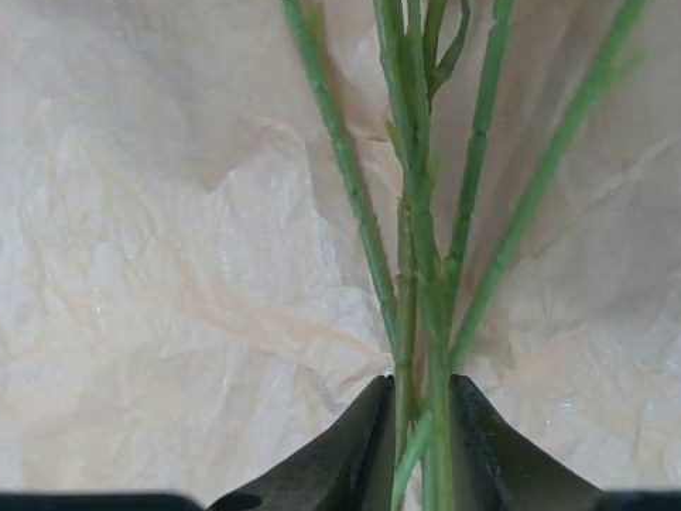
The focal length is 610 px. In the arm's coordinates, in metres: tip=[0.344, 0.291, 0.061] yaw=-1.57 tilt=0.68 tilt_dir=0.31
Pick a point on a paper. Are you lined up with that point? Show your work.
Paper: at (99, 322)
Where the gripper would land, going straight down: (458, 338)
Offset right in the picture ≈ -0.140 m
Offset up in the picture ≈ -0.003 m
Picture right, in the arm's axes = (cos(yaw), sin(yaw)) = (cos(-1.57), sin(-1.57)) = (0.001, -1.000)
Picture up, in the arm's axes = (-sin(yaw), cos(yaw)) = (1.000, 0.001)
Move = offset right × picture right + offset up × picture up = -0.140 × (0.001, -1.000) + (-0.003) × (1.000, 0.001) = (-0.003, 0.140) m
Target = tip + move = (0.344, 0.291) + (-0.003, 0.140) = (0.341, 0.431) m
Distance to move = √((-0.003)² + 0.140²) = 0.140 m
Lined up (within 0.02 m)? 0.140 ≥ 0.02, so no
